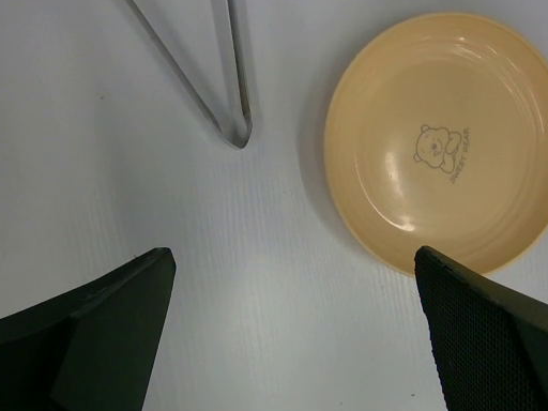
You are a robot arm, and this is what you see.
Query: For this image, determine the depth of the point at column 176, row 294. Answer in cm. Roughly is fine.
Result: 31 cm
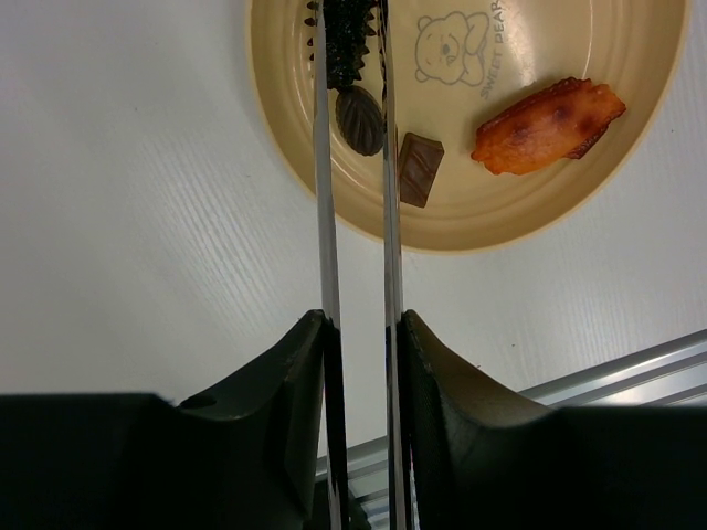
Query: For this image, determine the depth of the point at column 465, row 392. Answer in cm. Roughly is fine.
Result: 8 cm
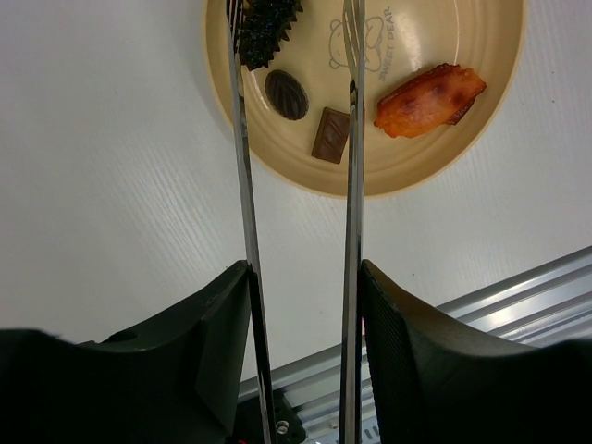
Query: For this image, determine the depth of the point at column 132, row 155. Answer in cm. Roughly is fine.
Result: 26 cm
